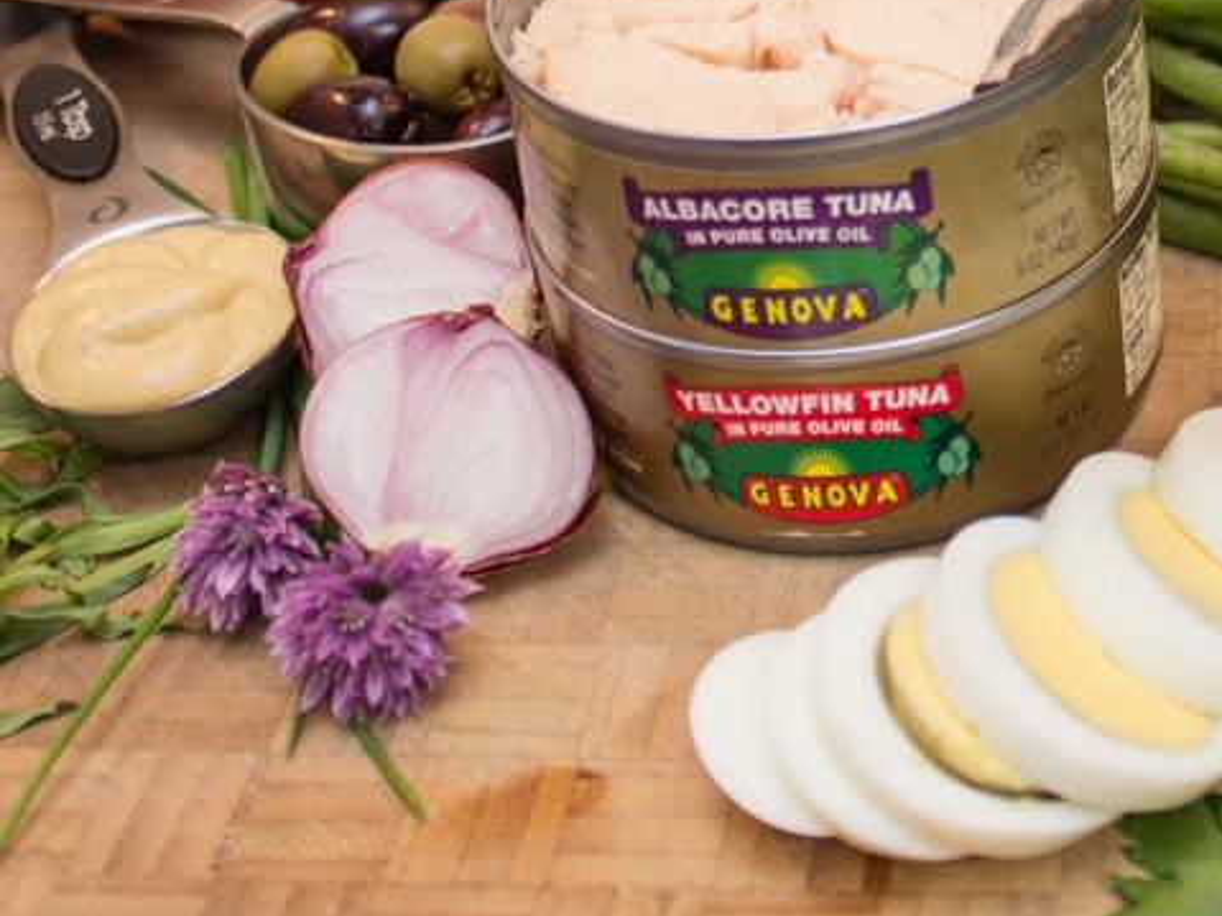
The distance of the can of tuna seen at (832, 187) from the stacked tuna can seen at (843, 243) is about 0.008 m.
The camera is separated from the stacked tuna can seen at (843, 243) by 0.471 m.
